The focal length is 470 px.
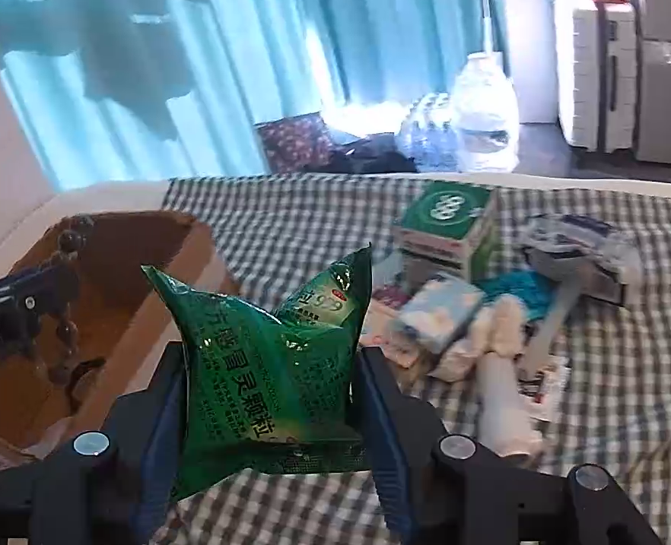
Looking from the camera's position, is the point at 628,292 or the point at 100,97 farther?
the point at 100,97

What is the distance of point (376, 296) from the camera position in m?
0.475

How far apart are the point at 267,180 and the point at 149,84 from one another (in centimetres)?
68.4

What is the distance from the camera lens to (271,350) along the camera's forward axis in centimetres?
10.4

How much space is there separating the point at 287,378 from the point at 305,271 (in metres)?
0.456

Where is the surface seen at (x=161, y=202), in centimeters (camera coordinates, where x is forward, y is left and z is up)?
(72.6, 28.4, 11.3)

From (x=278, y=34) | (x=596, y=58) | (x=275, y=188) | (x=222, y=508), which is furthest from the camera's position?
(x=278, y=34)

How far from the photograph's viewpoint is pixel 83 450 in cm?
6.6

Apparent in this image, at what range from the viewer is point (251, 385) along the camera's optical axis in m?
0.102

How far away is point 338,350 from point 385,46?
226.9cm

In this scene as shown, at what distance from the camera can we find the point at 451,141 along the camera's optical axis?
1.680 meters

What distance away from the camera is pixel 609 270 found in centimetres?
36.7

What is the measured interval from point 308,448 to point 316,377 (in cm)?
1.8

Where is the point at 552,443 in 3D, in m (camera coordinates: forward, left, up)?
(0.345, -0.184, -0.144)

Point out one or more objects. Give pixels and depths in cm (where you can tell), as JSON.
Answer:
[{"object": "box", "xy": [123, 296], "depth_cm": 56.3}, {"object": "bead bracelet", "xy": [66, 303]}, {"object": "crumpled green sachet", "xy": [268, 379], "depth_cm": 10.3}]

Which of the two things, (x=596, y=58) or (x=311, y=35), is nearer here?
(x=596, y=58)

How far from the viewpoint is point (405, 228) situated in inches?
18.10

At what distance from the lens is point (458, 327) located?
40.8 centimetres
